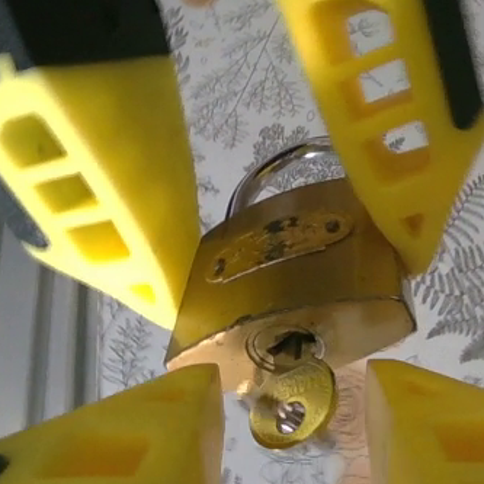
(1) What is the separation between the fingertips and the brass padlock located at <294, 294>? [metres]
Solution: 0.016 metres.
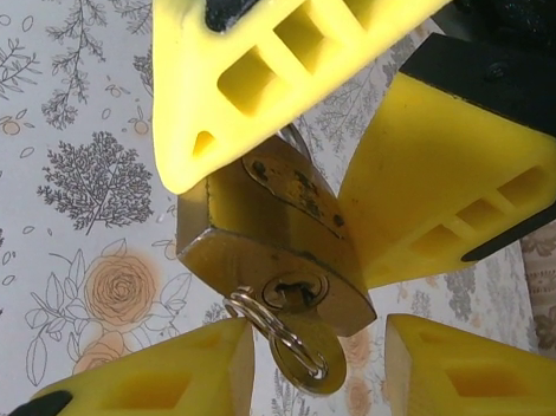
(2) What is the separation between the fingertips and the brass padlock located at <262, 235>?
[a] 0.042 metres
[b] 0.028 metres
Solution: [b]
